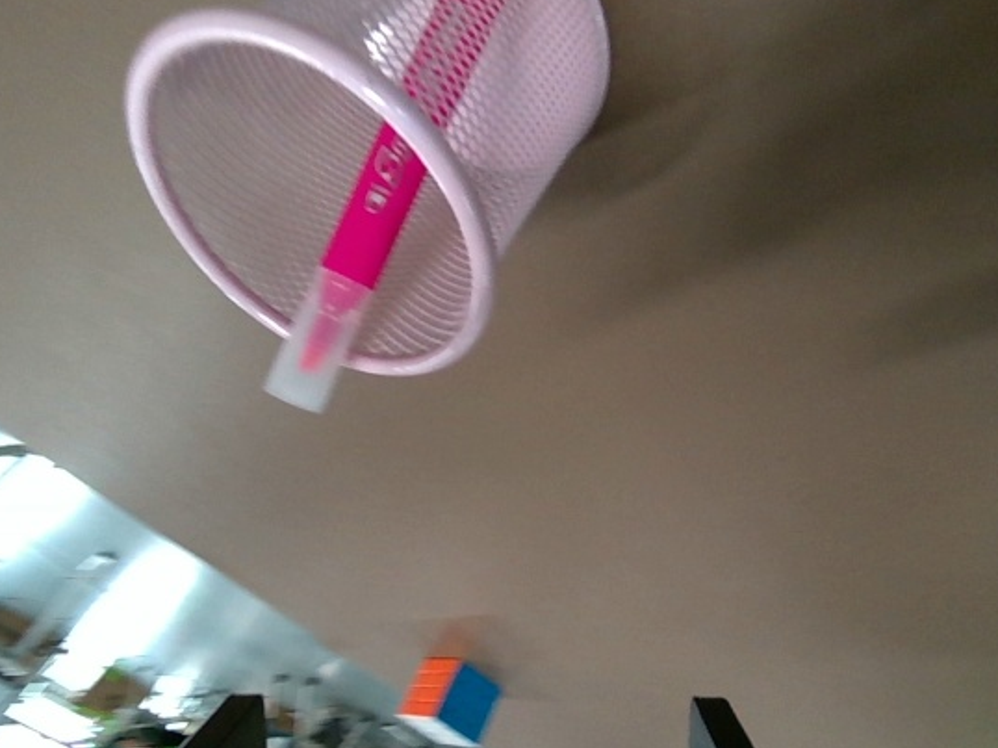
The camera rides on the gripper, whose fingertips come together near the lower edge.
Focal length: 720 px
Your fingertips get to the pink marker if you move the hand 0.4 centimetres left, 14.4 centimetres up and 0.8 centimetres back.
